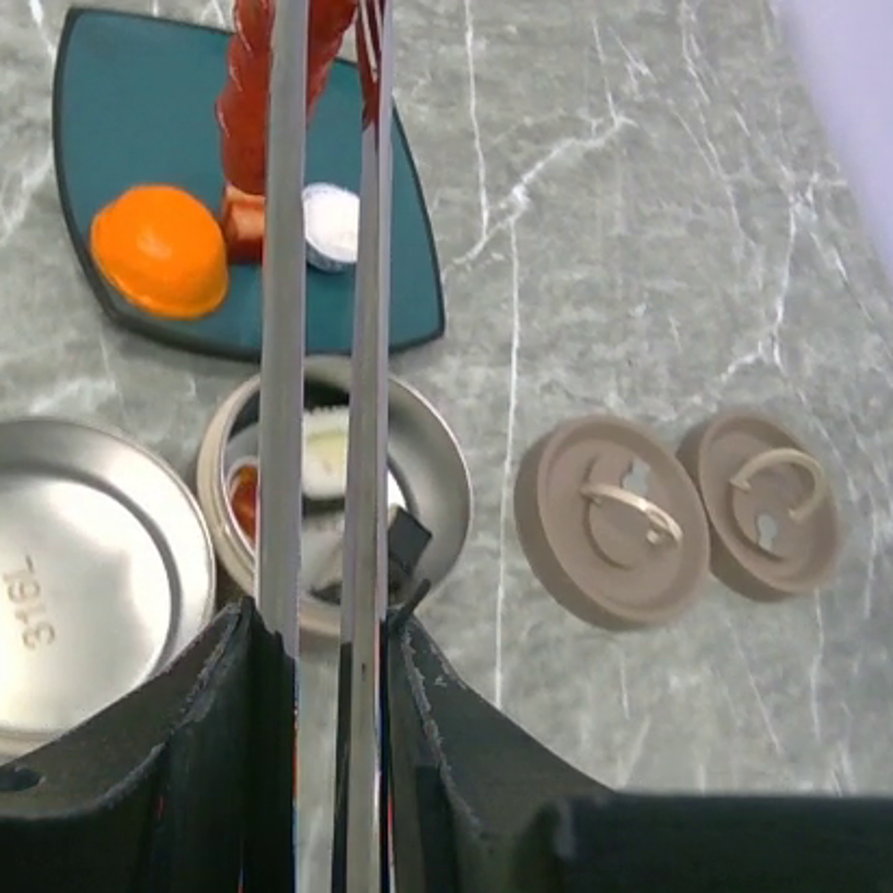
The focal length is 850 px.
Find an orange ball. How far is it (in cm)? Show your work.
Pixel: (157, 239)
Endpoints: (115, 203), (217, 305)
Apparent span = sqrt((217 - 115)^2 + (305 - 203)^2) = 144 px
Physical span: about 5.9 cm
Distance = focal length * physical span / apparent span = 850 * 5.9 / 144 = 34.8 cm
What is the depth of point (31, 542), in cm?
32.1
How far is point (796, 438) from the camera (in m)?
0.525
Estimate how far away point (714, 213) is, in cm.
60.3
